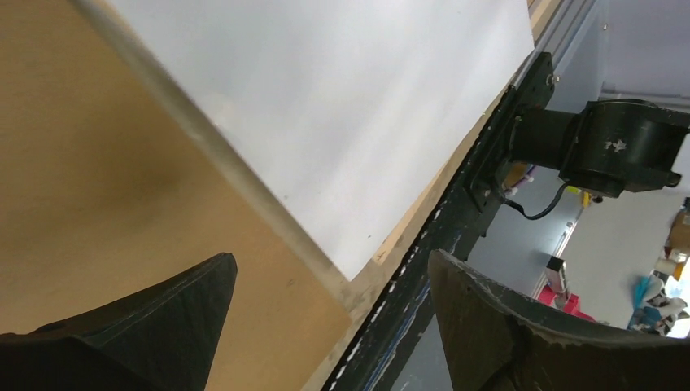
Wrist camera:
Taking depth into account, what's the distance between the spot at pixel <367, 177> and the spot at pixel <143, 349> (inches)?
8 in.

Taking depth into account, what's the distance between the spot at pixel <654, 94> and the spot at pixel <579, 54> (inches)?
8 in.

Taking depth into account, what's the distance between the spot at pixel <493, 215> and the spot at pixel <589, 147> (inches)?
6 in.

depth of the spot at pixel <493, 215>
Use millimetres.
455 mm.

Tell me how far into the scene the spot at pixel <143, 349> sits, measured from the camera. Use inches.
3 in.

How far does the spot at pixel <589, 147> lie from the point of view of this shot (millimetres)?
327 mm.

